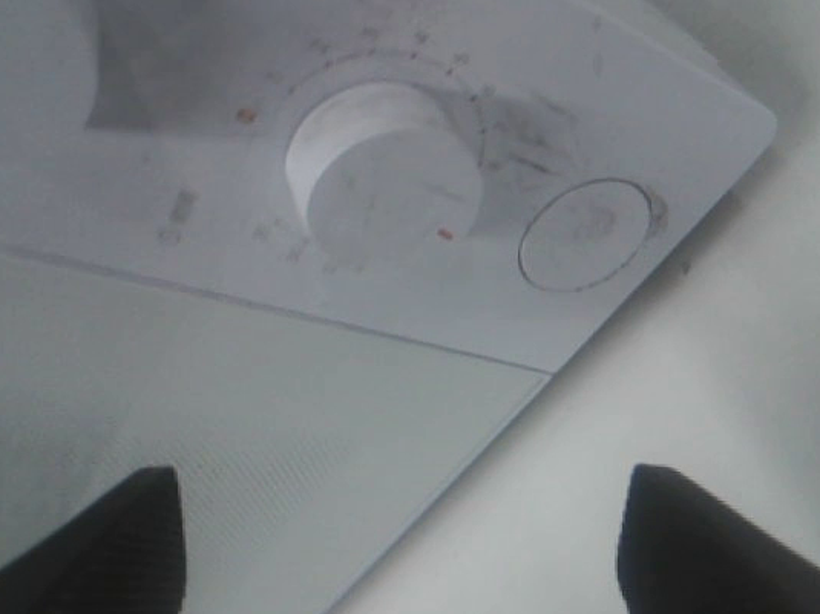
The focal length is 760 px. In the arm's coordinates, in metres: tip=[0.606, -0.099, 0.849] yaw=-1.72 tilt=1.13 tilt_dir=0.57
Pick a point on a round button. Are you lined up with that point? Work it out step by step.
Round button: pixel (590, 230)
Where the gripper would land if lowered vertically: (780, 559)
Error right in the picture ≈ -0.007 m
Error up in the picture ≈ 0.077 m
Picture right, in the arm's axes = (cos(yaw), sin(yaw)) = (cos(-1.72), sin(-1.72)) = (-0.149, -0.989)
Picture up, in the arm's axes = (-sin(yaw), cos(yaw)) = (0.989, -0.149)
Move = error right · picture right + error up · picture up = -0.007 · (-0.149, -0.989) + 0.077 · (0.989, -0.149) = (0.077, -0.005) m
Target = tip + move = (0.606, -0.099) + (0.077, -0.005) = (0.683, -0.104) m
Length of the move = √(0.077² + (-0.005)²) = 0.077 m
Lined up (within 0.02 m)? 0.077 ≥ 0.02, so no
